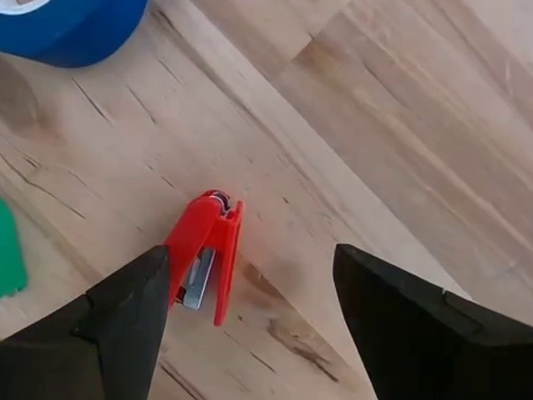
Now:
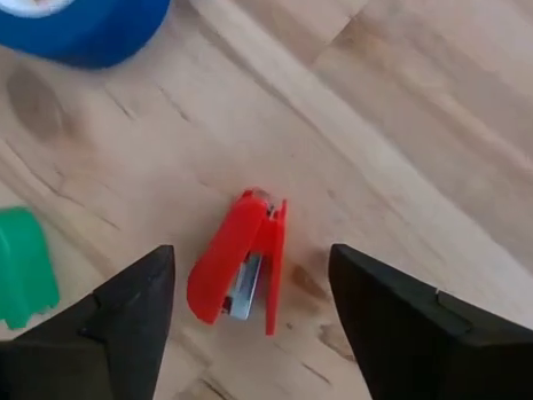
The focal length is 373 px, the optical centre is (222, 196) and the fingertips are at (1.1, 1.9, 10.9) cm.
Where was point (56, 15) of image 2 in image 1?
[34, 13]
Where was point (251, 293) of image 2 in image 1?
[203, 285]
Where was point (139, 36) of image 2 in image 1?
[113, 39]
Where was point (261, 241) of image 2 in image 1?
[214, 238]
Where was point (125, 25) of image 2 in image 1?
[101, 28]
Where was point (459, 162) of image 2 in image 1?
[401, 178]
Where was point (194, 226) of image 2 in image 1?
[157, 221]
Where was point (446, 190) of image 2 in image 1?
[388, 202]
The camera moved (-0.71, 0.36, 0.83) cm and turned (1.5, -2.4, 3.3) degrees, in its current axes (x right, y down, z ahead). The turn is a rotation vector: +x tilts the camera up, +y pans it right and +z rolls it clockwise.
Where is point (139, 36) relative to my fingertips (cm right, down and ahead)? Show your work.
In image 1: (113, 39)
Lens distortion: small
Without the rotation = (113, 39) rotated by (-1.5, 2.4, -3.3) degrees = (122, 58)
Shift in y = 58 − 36 = 22 px
Pixels from centre = 58 − 196 = -138 px
Depth = (focal length × move down − pixels from centre × move ahead) ÷ shift = (373 × 0.36 − (-138) × 0.83) ÷ 22 = (134.28 − (-114.54)) ÷ 22 = 248.82 ÷ 22 = 11.3 cm
Right of the camera = (x − centre x) × depth ÷ focal length = (139 − 222) × 11.3 ÷ 373 = -2.5 cm
Down from the camera = (y − centre y) × depth ÷ focal length = (36 − 196) × 11.3 ÷ 373 = -4.8 cm
From the fingertips = (right, down, depth) − fingertips = (-2.5, -4.8, 11.3) − (1.1, 1.9, 10.9) = (-3.6, -6.7, 0.4) cm
Would the fingertips close on that exact spot? no
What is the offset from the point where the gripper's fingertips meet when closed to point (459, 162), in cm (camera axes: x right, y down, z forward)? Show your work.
In image 1: (401, 178)
Lens distortion: small
Without the rotation = (401, 178) rotated by (-1.5, 2.4, -3.3) degrees = (419, 177)
Shift in x = 419 − 459 = -40 px
Pixels from centre = 419 − 222 = 197 px
Depth = (focal length × move right − pixels from centre × move ahead) ÷ shift = (373 × (-0.71) − 197 × 0.83) ÷ (-40) = (-264.83 − 163.51) ÷ (-40) = -428.34 ÷ (-40) = 10.7 cm
Right of the camera = (x − centre x) × depth ÷ focal length = (459 − 222) × 10.7 ÷ 373 = 6.8 cm
Down from the camera = (y − centre y) × depth ÷ focal length = (162 − 196) × 10.7 ÷ 373 = -1.0 cm
From the fingertips = (right, down, depth) − fingertips = (6.8, -1.0, 10.7) − (1.1, 1.9, 10.9) = (5.7, -2.9, -0.2) cm
Would the fingertips close on that exact spot? no
